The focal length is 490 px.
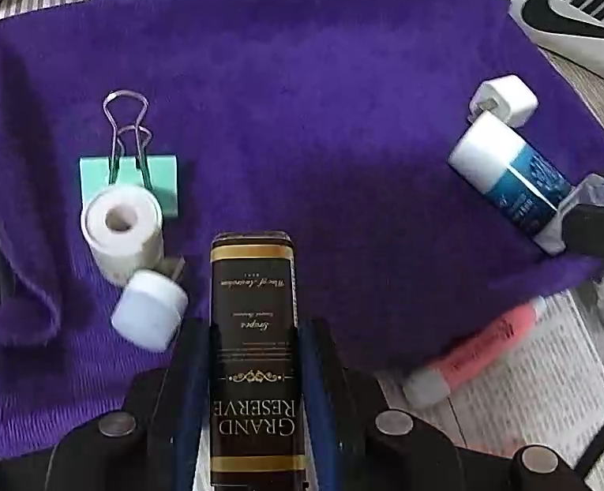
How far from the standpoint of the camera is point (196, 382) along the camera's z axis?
99 millimetres

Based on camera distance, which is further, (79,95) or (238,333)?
(79,95)

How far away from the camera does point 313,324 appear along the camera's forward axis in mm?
119

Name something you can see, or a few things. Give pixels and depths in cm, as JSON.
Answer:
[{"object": "small white jar", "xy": [150, 309], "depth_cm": 16.2}, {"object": "white tape roll", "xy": [124, 230], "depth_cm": 16.9}, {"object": "purple towel", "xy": [300, 103], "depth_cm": 25.1}, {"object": "pink marker", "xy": [478, 355], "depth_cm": 19.4}, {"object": "green binder clip", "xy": [130, 174], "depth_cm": 18.8}]

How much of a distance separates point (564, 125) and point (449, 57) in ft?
0.297

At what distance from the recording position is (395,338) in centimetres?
19.6

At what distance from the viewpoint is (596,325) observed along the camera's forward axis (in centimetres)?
23.0

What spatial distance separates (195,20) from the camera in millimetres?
241

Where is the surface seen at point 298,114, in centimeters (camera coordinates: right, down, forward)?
(-0.1, -6.8, 24.6)

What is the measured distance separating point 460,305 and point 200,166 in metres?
0.135

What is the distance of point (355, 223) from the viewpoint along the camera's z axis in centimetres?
22.1

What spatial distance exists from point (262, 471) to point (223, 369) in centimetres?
2.7

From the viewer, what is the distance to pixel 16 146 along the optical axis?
0.582 feet

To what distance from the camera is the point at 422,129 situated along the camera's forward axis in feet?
0.855

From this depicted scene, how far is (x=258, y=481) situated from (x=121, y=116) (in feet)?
0.609

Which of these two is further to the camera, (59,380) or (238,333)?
(59,380)

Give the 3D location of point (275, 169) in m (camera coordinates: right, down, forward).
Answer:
(-0.012, -0.036, 0.226)

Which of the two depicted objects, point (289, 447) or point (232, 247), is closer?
point (289, 447)
